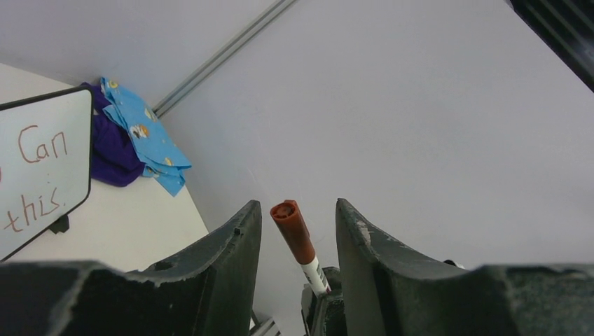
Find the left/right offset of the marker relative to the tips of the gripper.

0.005 m to the left.

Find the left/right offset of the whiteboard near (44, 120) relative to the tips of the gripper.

0.326 m to the left.

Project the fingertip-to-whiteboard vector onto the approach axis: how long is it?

Approx. 0.213 m.

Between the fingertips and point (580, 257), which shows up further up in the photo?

The fingertips.

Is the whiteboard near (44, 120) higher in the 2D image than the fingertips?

Yes.

